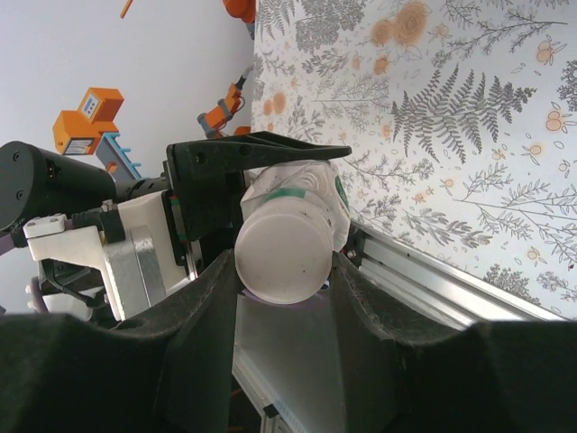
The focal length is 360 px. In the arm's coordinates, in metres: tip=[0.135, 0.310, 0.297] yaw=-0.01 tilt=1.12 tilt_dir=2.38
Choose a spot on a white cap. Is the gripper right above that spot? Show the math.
White cap: at (281, 257)
Where the gripper would land: (565, 201)
Error right in the picture ≈ 0.011 m (as if seen from straight overhead; perspective puts the point's pixel left of the landing spot)
Error up in the picture ≈ 0.006 m (as if seen from straight overhead; perspective puts the point's pixel below the landing spot)
Picture right, in the arm's axes = (cos(yaw), sin(yaw)) = (cos(-0.01), sin(-0.01)) = (1.000, -0.010)
Picture up, in the arm's axes = (-sin(yaw), cos(yaw)) = (0.010, 1.000)
Move = error right × picture right + error up × picture up = 0.011 × (1.000, -0.010) + 0.006 × (0.010, 1.000) = (0.011, 0.006) m
Goal = tip + move = (0.135, 0.310) + (0.011, 0.006) = (0.146, 0.316) m
Length of the move = √(0.011² + 0.006²) = 0.013 m
Lined up (within 0.02 m)? 0.013 < 0.02, so yes
